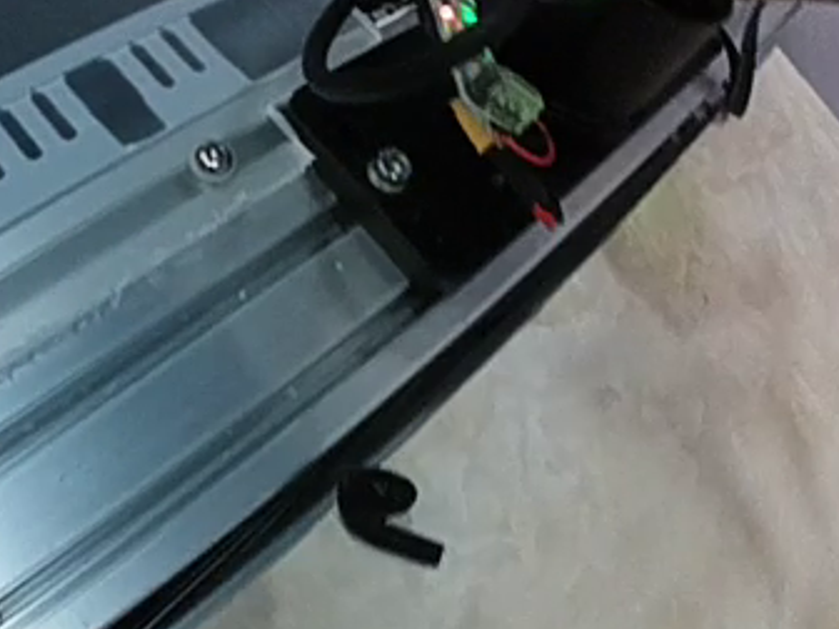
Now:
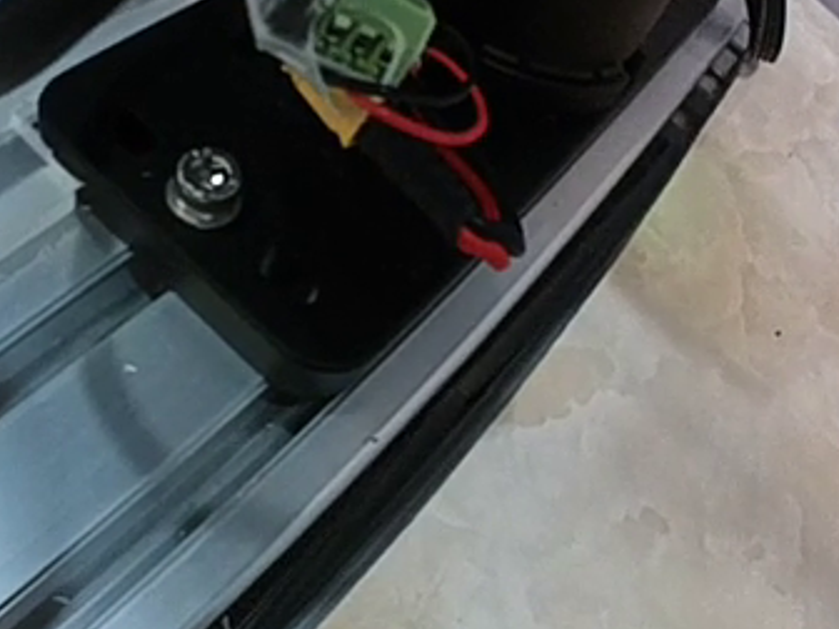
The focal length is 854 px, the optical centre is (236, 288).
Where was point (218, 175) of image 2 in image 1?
[399, 165]
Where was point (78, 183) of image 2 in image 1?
[313, 156]
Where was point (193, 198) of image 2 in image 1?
[383, 175]
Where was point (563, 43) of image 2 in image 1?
[594, 106]
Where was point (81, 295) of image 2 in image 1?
[310, 222]
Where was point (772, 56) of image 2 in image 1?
[739, 112]
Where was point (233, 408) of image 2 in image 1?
[392, 294]
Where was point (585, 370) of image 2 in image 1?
[581, 300]
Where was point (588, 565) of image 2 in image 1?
[572, 409]
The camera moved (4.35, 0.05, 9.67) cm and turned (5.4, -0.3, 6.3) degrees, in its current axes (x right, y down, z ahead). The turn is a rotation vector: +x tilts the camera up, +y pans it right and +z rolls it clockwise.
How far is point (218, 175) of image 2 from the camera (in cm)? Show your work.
In image 1: (399, 165)
Lens distortion: small
Without the rotation = (399, 165) rotated by (-5.4, 0.3, -6.3) degrees = (392, 229)
Shift in x = 392 - 218 = 174 px
Pixels from centre = 392 - 236 = 156 px
Depth = (focal length * move right - pixels from centre * move ahead) / shift = (854 * 4.35 - 156 * 9.67) / 174 = (3714.9 - 1508.52) / 174 = 2206.38 / 174 = 12.7 cm
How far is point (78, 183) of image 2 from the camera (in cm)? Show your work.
In image 1: (313, 156)
Lens distortion: small
Without the rotation = (313, 156) rotated by (-5.4, 0.3, -6.3) degrees = (306, 229)
Shift in x = 306 - 78 = 228 px
Pixels from centre = 306 - 236 = 70 px
Depth = (focal length * move right - pixels from centre * move ahead) / shift = (854 * 4.35 - 70 * 9.67) / 228 = (3714.9 - 676.9) / 228 = 3038 / 228 = 13.3 cm
